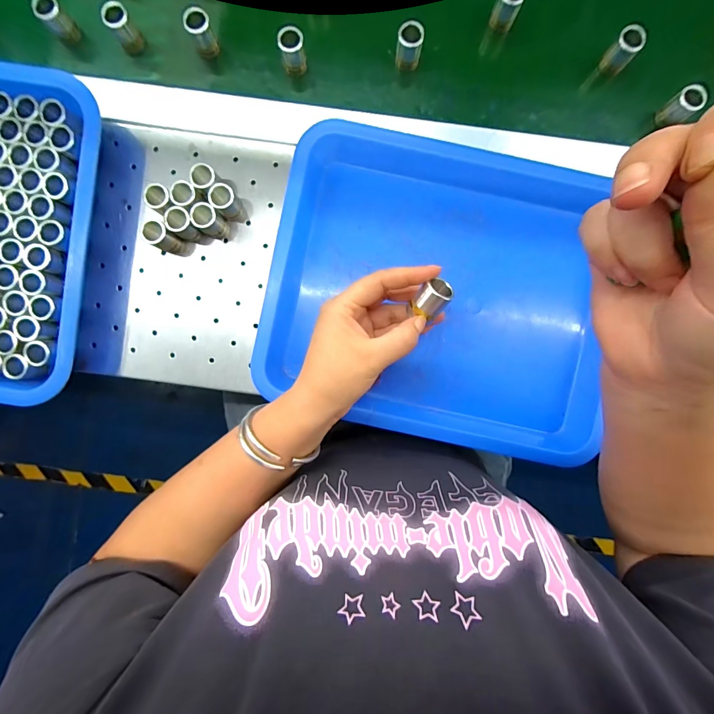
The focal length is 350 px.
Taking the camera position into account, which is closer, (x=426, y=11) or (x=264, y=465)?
(x=264, y=465)

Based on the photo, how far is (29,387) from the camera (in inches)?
12.88

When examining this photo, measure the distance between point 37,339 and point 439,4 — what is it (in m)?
0.495

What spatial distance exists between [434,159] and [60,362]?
0.382 metres

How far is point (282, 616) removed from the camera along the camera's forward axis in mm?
184

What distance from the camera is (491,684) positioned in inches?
6.37

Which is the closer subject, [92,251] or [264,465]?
[264,465]

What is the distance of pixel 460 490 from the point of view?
0.270m

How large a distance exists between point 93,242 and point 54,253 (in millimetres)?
35

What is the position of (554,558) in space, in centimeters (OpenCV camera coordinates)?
(11.9, 12.1, 21.3)

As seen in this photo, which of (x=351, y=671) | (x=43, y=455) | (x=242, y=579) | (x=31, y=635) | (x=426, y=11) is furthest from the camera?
(x=43, y=455)

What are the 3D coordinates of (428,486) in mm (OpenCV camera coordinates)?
(56, 102, 278)

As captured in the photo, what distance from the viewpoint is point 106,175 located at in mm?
346

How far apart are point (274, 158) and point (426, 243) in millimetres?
172

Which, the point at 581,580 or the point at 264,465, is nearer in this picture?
the point at 581,580

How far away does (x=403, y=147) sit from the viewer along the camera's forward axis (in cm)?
30.9

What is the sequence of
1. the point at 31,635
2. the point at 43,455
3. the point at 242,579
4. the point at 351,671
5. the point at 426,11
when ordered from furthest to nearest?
1. the point at 43,455
2. the point at 426,11
3. the point at 31,635
4. the point at 242,579
5. the point at 351,671

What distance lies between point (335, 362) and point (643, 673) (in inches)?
8.70

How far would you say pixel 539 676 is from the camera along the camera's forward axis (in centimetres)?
16.4

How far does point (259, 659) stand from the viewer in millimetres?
167

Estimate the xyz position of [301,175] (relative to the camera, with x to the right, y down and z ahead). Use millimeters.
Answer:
(-49, -163, 318)

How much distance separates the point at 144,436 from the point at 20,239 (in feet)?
2.972

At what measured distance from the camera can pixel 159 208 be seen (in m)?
0.323
